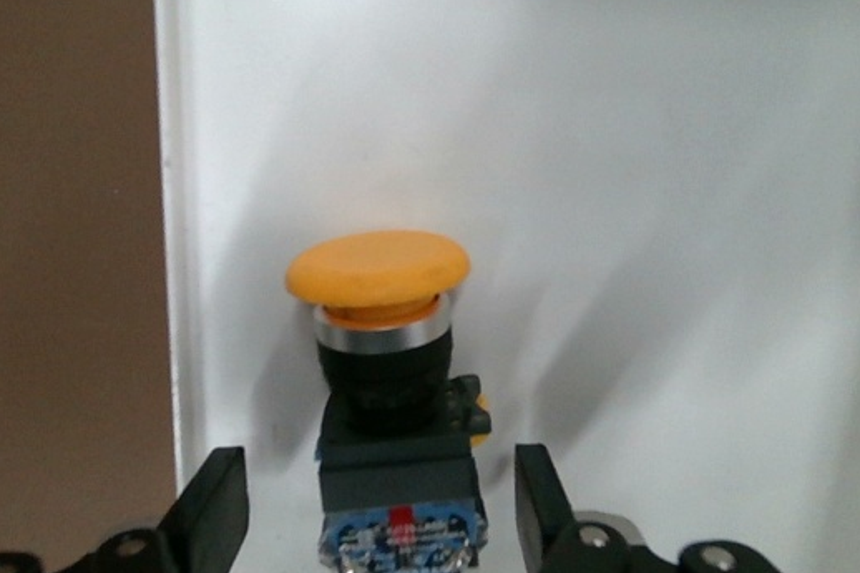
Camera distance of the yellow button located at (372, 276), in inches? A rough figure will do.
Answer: 7
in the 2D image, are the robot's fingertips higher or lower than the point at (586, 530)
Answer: higher
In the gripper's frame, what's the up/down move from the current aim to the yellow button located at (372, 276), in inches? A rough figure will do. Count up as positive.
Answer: 2
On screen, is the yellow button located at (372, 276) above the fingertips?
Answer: yes
